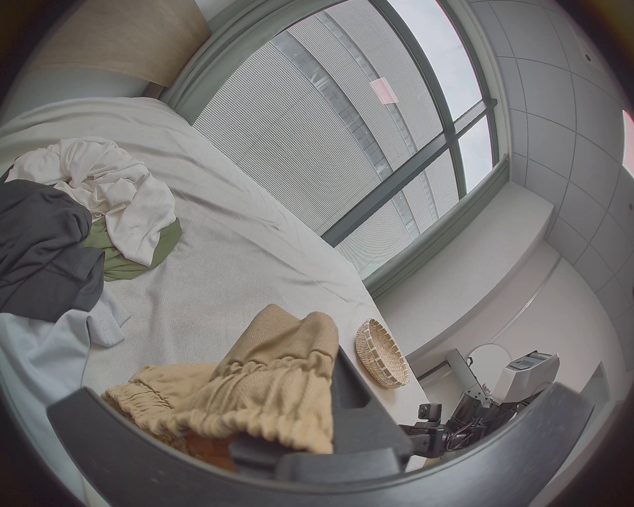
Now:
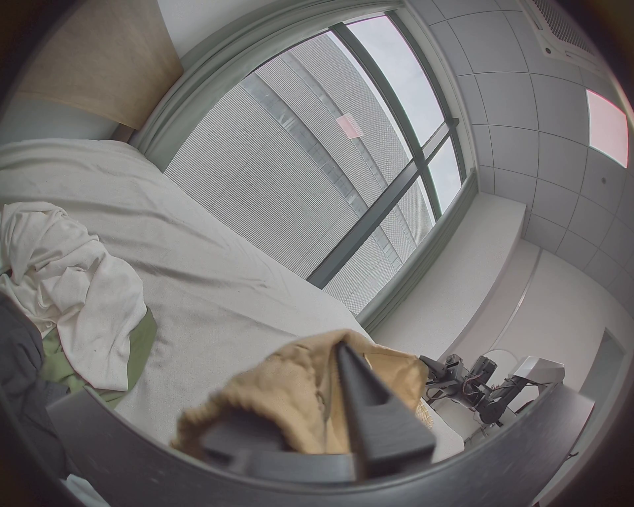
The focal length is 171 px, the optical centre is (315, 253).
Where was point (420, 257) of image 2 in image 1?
[437, 233]
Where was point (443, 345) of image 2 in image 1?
[442, 325]
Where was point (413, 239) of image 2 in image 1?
[436, 211]
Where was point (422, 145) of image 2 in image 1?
[455, 119]
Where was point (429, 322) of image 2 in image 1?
[434, 299]
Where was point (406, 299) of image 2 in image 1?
[416, 273]
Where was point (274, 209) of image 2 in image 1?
[295, 164]
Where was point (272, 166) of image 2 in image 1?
[296, 122]
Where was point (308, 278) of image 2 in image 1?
[322, 235]
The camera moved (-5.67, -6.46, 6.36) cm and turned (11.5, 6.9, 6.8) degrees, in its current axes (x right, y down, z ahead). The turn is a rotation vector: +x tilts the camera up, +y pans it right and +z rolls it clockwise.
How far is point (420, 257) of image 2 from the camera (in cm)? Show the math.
Match in image 1: (437, 233)
Lens distortion: too large to triangulate
Estimated depth ≈ 170.7 cm
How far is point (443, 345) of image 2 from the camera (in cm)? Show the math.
Match in image 1: (442, 325)
Lens distortion: too large to triangulate
Estimated depth ≈ 135.7 cm
